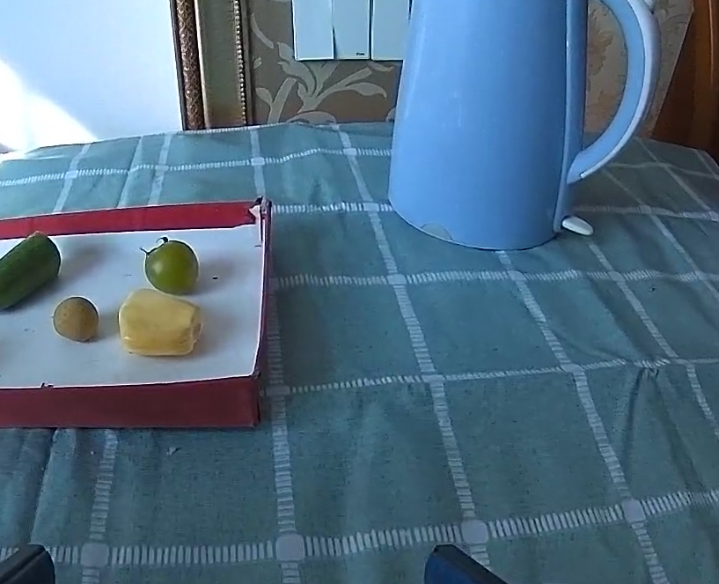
Prompt: how far is the spot at pixel <463, 186> from the spot at pixel <320, 223> in real life
1: 115 millimeters 2: 27 millimeters 3: 239 millimeters 4: 55 millimeters
Response: 1: 115 millimeters

Prompt: closer to camera: the spot at pixel <320, 223> or the spot at pixel <336, 336>?
1: the spot at pixel <320, 223> 2: the spot at pixel <336, 336>
Response: 2: the spot at pixel <336, 336>

Prompt: How far does the spot at pixel <52, 72> lie from the point of view of this shot?
1: 1263 millimeters 2: 447 millimeters 3: 751 millimeters 4: 2124 millimeters
Response: 3: 751 millimeters

Prompt: Let me check the distance from the spot at pixel <143, 346> to the spot at pixel <589, 558>.
1: 131 millimeters 2: 267 millimeters 3: 543 millimeters 4: 1105 millimeters
Response: 2: 267 millimeters

